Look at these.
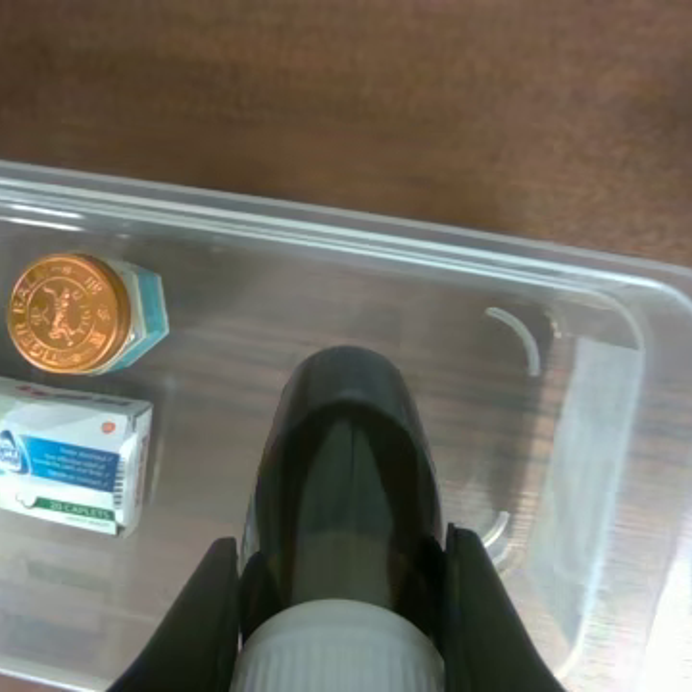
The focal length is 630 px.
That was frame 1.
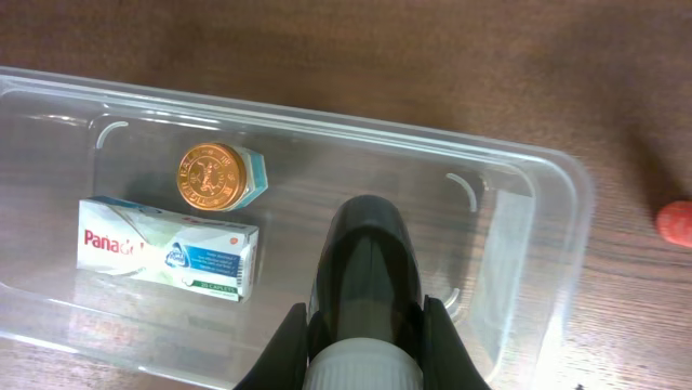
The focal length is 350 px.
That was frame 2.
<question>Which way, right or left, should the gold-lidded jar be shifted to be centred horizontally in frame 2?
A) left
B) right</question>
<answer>B)</answer>
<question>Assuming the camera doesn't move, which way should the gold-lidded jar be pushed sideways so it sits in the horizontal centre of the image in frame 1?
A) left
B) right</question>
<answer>B)</answer>
